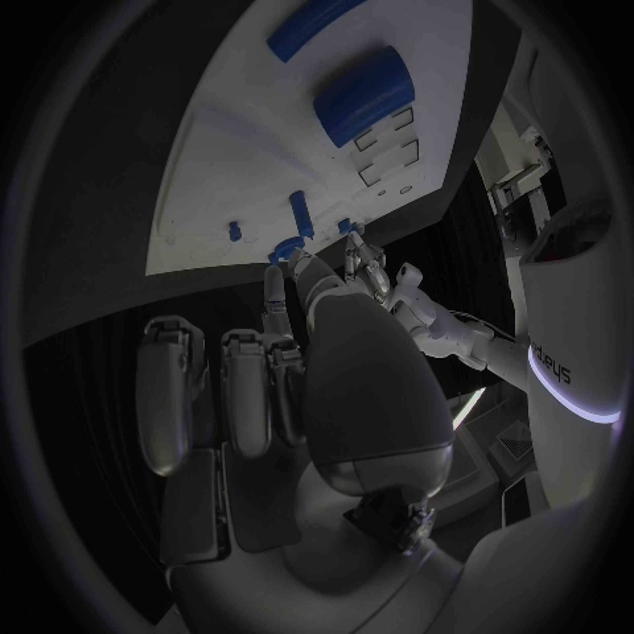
> Say the depth of the spot at (390, 234). Tell me briefly.
Roughly 55.0 centimeters.
> Tell me how far into the scene the spot at (252, 213) sits, measured from the camera. Tell me briefly.
17.1 centimeters, roughly.
> Let me check the distance from the spot at (390, 234) to the spot at (274, 213). Tell me briefly.
roughly 49.2 centimeters
> Say which is nearer to the lens: the spot at (234, 209) or the spot at (235, 144). Tell me briefly.
Closer: the spot at (235, 144)
> Hey, which is nearer the camera, the spot at (274, 213) or the spot at (338, 233)? Tell me briefly.
The nearer one is the spot at (274, 213).
> Guess how far the spot at (226, 263) is from the lens. Tell me briefly.
It's 29.3 centimeters away.
